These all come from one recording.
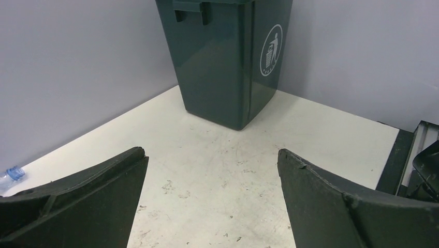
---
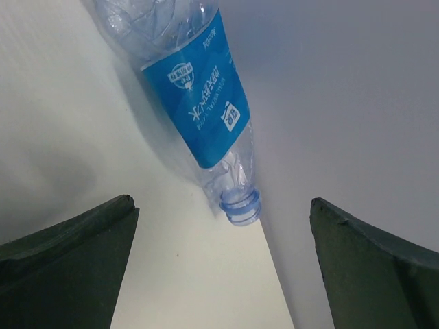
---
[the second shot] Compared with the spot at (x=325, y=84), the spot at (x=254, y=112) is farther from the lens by 1.7 inches.
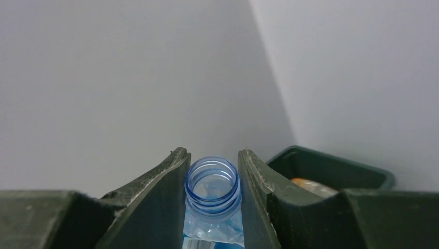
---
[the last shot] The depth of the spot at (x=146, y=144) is 23.0 inches.
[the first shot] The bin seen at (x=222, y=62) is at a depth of 19.9 inches.
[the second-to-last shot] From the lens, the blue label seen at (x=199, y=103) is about 5.9 inches away.
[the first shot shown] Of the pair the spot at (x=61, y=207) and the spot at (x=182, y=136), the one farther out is the spot at (x=182, y=136).
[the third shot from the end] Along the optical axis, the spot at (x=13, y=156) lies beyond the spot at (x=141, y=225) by 4.9 inches.
